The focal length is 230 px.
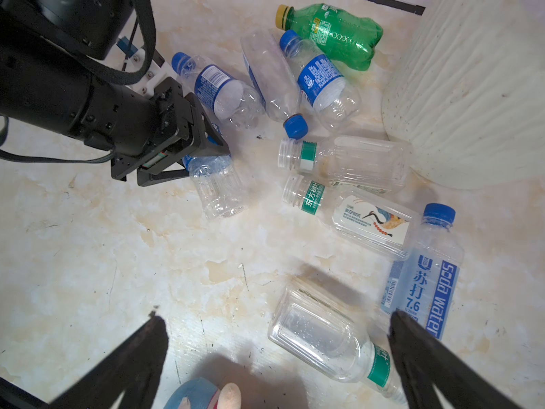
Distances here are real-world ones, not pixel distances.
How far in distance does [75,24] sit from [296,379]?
1.237 ft

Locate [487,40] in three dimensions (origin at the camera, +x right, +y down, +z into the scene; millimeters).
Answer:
(156, -112, 158)

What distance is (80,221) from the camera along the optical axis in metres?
0.346

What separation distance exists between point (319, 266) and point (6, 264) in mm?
447

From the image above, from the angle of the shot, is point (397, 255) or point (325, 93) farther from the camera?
point (325, 93)

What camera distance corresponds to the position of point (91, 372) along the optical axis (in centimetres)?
7.0

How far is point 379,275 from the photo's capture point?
31.0 cm

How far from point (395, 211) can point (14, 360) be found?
520mm

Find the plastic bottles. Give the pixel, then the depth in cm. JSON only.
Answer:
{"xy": [314, 81], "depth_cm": 30.4}

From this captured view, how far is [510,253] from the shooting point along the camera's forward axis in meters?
0.304

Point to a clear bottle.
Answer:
(220, 191)

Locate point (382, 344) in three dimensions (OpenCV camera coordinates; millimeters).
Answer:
(140, 165, 295)

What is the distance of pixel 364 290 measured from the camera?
307mm

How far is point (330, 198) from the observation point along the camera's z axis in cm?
27.7

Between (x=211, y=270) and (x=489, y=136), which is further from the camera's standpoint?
(x=211, y=270)

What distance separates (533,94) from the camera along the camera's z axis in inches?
6.03

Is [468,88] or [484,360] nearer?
[468,88]

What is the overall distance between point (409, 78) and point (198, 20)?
36.1 cm

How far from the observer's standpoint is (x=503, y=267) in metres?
0.302
